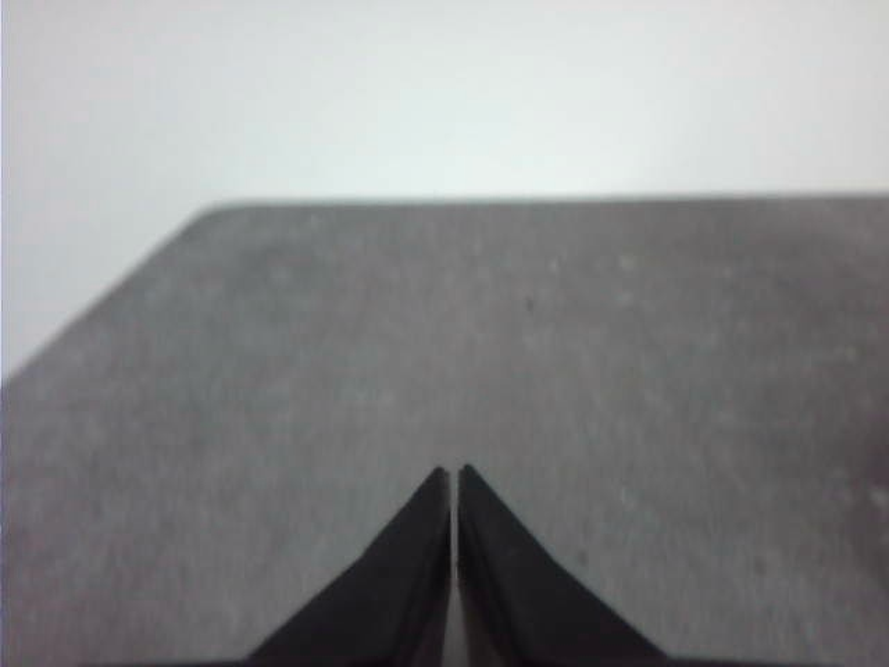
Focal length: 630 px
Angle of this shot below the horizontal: 29 deg
